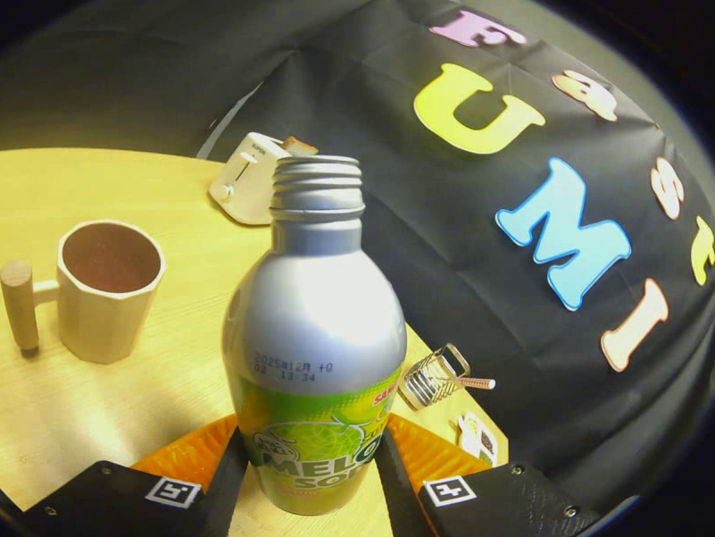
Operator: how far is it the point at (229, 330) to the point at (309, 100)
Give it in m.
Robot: 0.993m
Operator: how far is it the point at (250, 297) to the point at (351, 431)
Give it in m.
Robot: 0.062m
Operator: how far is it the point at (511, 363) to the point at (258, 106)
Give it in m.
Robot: 1.239m
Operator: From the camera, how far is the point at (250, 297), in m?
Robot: 0.082m
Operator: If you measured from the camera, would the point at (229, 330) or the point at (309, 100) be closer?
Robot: The point at (229, 330)
